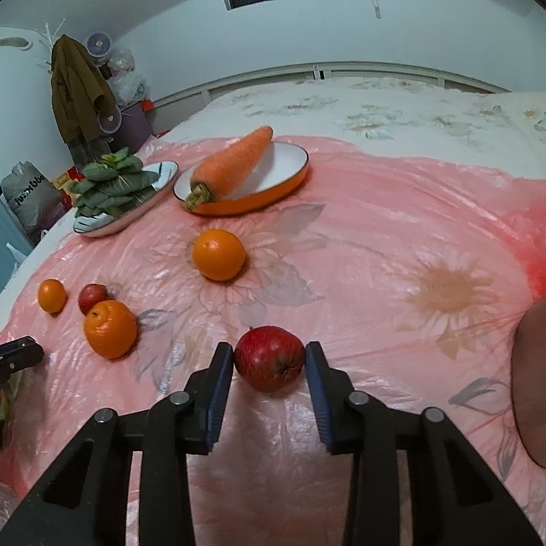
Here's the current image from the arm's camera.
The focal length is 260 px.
Q: Not the length, the width: how wide is the red apple?
A: 33 mm
Q: What's the distance from my viewpoint to the red apple?
A: 110 mm
